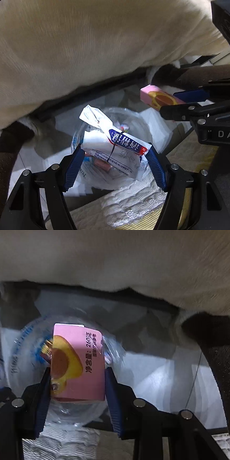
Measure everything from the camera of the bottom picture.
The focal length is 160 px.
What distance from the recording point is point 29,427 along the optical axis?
5.9 centimetres

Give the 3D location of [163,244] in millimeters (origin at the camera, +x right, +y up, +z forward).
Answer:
(30, 53, 74)

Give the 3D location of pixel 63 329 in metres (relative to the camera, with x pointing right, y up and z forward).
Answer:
(-0.039, 0.012, 0.121)

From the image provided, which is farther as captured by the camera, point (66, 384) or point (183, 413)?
point (66, 384)

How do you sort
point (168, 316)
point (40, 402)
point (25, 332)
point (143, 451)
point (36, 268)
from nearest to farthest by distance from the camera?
point (143, 451) → point (40, 402) → point (36, 268) → point (25, 332) → point (168, 316)

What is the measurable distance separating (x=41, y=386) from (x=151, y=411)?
64 mm

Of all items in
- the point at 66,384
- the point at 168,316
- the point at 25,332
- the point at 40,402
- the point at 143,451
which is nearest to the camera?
the point at 143,451

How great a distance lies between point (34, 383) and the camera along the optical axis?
1.191 feet

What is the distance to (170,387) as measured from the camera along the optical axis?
0.449 metres

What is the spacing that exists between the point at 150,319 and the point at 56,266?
356mm

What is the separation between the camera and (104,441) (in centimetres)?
31.5

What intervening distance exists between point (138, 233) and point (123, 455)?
0.347 m

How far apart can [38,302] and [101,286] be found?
1.200 feet

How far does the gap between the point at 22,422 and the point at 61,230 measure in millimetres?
102

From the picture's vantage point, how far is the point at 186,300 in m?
0.153

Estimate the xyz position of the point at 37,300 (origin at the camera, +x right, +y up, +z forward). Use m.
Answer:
(-0.233, 0.135, 0.439)

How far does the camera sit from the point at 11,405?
6.5 centimetres

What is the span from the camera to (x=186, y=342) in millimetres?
324

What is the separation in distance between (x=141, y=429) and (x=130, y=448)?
0.306m

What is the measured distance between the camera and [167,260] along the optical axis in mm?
90

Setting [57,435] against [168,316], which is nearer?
[57,435]

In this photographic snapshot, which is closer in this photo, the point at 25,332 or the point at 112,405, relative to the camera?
the point at 112,405

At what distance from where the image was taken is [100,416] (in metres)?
0.447
